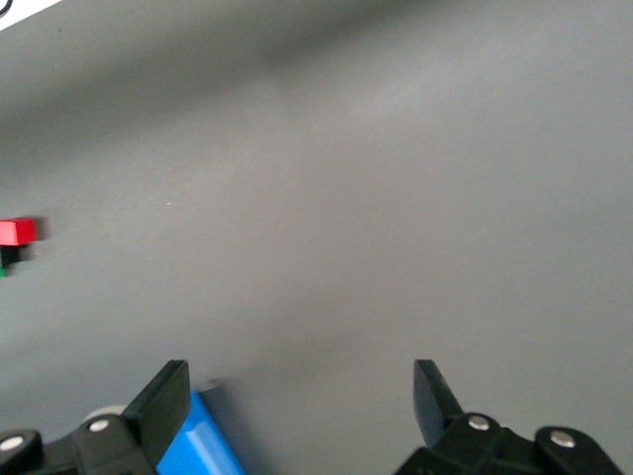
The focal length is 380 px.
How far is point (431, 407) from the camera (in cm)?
12.2
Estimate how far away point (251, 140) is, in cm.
54.3
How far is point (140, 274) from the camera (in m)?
0.59
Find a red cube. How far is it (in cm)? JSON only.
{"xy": [16, 232], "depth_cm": 56.0}
